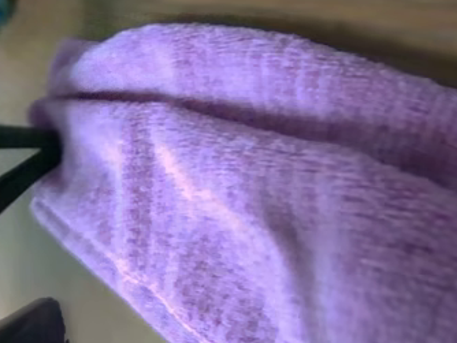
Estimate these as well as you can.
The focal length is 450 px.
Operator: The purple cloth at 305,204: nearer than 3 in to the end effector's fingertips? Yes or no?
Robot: yes
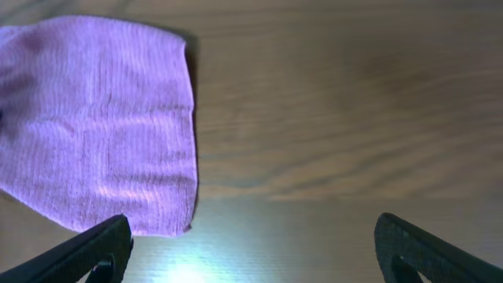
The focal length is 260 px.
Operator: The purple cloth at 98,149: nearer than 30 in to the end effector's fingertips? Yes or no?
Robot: yes
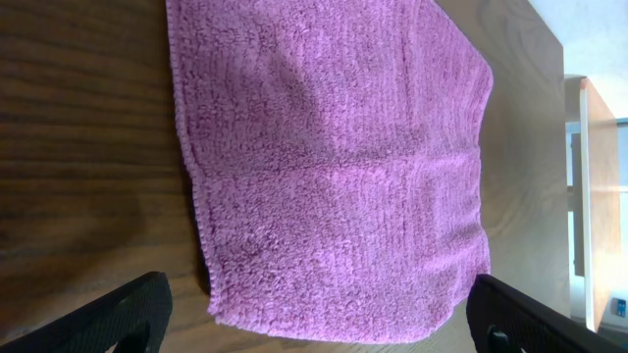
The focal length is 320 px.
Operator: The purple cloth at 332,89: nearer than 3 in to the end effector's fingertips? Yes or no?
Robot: no
